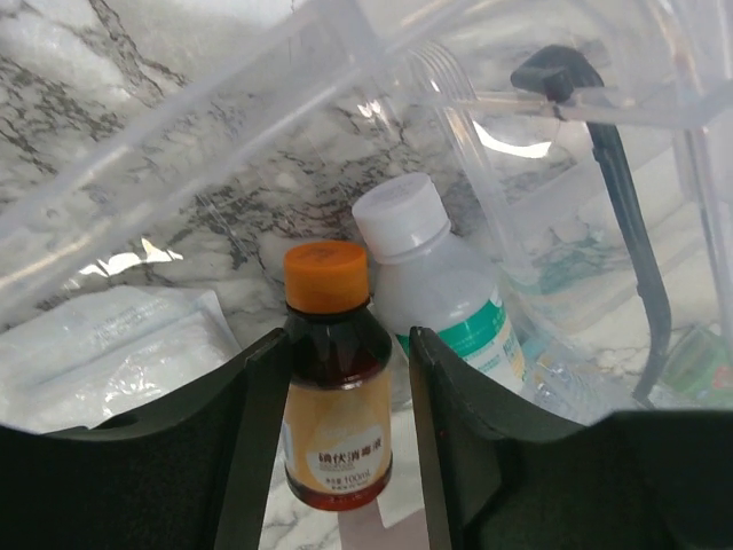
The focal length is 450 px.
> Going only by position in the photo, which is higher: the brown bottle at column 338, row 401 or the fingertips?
the fingertips
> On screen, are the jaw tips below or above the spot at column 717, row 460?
above
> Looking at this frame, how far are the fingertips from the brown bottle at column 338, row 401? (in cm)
2 centimeters
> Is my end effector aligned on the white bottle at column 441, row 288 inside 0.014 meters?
no
